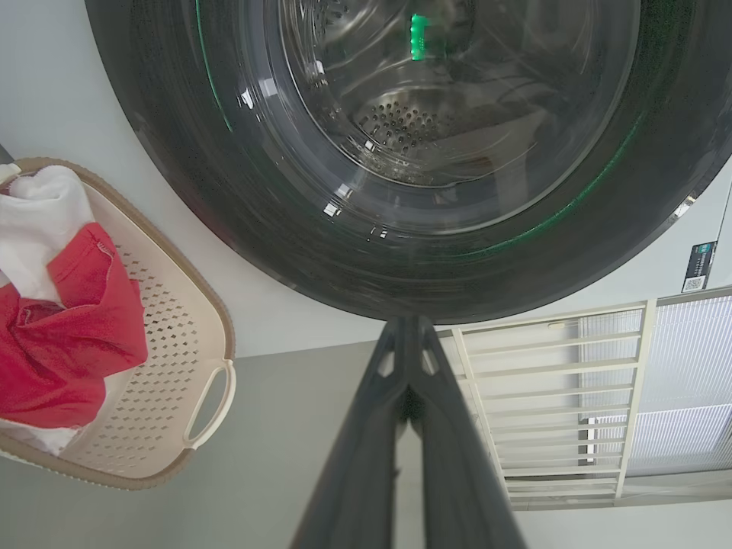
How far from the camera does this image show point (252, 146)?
352mm

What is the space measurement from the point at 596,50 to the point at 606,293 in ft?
0.865

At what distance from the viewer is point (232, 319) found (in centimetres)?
53.6

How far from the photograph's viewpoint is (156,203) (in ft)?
1.420

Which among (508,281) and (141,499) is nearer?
(508,281)

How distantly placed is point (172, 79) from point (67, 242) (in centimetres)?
17.6

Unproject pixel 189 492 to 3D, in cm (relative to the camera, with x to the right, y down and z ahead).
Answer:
(-26.5, 33.0, 56.9)

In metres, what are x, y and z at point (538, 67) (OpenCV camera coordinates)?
(0.144, -0.173, 0.300)

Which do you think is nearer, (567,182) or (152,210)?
(567,182)

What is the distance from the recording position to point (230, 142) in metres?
0.345

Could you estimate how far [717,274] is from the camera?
363 mm

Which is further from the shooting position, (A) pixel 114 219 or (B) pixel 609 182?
(A) pixel 114 219

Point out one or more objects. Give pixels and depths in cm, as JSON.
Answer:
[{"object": "door", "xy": [422, 152], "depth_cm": 37.8}]

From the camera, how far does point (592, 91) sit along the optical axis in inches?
11.33

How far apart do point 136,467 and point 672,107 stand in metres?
0.597

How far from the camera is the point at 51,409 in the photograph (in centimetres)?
31.2

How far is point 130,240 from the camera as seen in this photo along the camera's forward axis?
0.440m

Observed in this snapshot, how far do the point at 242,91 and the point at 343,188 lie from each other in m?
0.127
